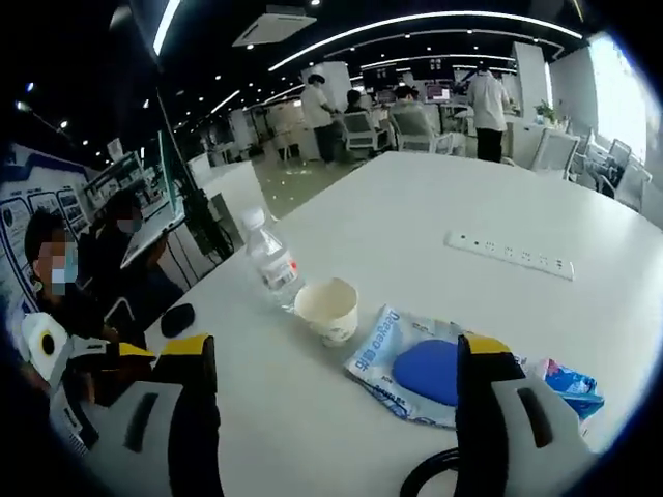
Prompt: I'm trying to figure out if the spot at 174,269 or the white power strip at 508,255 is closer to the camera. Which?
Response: The white power strip at 508,255 is the nearer one.

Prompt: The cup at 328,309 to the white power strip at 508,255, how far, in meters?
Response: Around 0.341 meters.

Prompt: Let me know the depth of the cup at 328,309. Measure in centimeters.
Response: Its depth is about 25.2 centimeters.

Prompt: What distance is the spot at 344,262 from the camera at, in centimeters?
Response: Looks like 41.3 centimeters.

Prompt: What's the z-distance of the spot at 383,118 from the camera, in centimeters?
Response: That's 304.0 centimeters.

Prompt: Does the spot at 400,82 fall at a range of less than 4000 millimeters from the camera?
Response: yes

